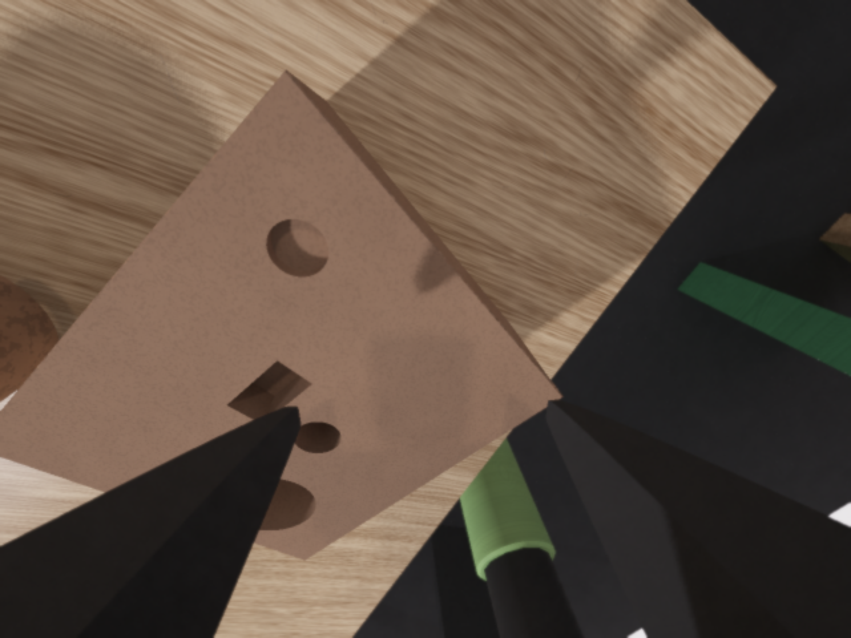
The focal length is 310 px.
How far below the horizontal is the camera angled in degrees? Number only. 59
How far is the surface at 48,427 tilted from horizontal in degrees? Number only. 0
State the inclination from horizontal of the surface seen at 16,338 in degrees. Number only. 88
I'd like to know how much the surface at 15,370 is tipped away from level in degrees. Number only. 88
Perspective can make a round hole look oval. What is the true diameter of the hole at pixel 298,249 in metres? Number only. 0.02
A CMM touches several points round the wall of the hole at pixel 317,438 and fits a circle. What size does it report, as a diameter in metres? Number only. 0.02
